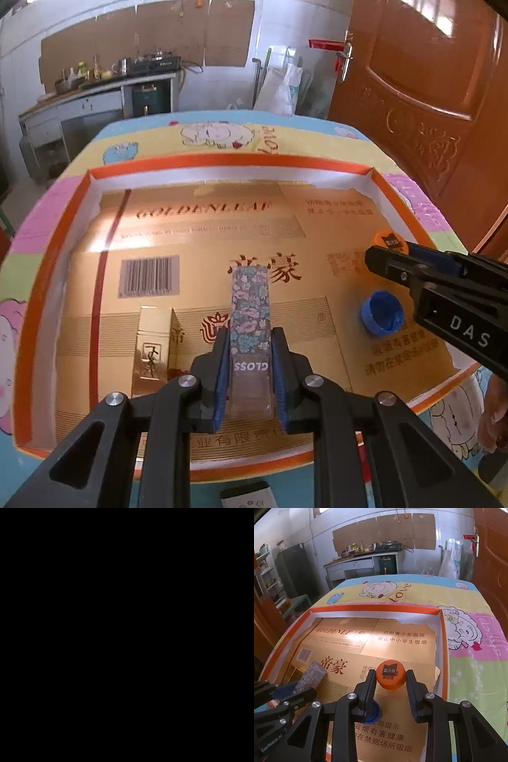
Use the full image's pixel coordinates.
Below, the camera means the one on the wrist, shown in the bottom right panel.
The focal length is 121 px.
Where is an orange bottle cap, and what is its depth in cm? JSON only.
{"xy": [390, 677], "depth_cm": 11.0}
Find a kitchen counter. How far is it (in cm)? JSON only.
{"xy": [363, 561], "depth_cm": 133.0}
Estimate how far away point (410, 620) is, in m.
0.20
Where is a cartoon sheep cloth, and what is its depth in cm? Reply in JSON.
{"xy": [482, 644], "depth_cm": 16.1}
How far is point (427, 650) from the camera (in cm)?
16.2
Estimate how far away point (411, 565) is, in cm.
164.0
